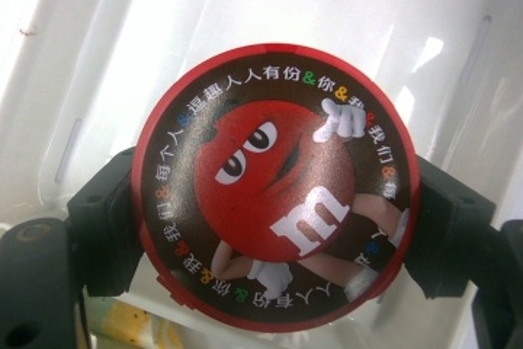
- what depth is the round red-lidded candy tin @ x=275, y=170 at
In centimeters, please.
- 7.9 cm.
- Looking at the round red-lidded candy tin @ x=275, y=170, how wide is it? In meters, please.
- 0.072 m.
